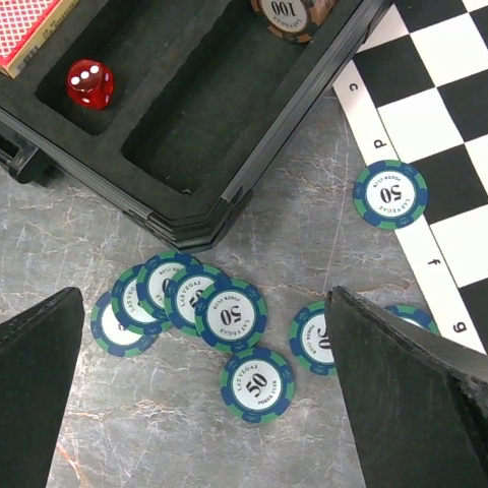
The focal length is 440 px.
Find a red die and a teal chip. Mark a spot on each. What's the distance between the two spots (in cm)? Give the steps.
Red die: pixel (88, 75), depth ≈ 21.1 cm
Teal chip: pixel (256, 376), depth ≈ 23.7 cm
Offset across the image ≈ 17.4 cm
Depth offset = 23.7 − 21.1 = 2.6 cm
Straight-line distance = √(offset across the image² + depth offset²) = √(17.4² + 2.6²) = 17.6 cm
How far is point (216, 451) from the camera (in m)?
0.237
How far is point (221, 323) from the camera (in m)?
0.238
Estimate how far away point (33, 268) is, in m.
0.261
